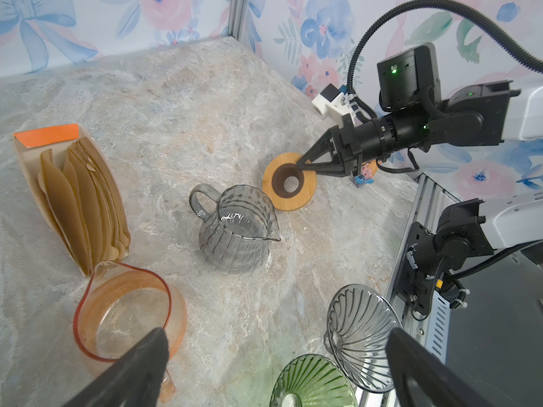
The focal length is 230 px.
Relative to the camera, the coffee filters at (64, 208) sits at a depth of 24.7 centimetres.
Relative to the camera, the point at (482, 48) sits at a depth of 46.3 centimetres.
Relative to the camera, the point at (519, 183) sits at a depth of 54.3 centimetres.
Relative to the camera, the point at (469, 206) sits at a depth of 36.5 centimetres.
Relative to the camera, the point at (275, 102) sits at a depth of 61.7 centimetres.
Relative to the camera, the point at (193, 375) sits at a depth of 26.8 centimetres.
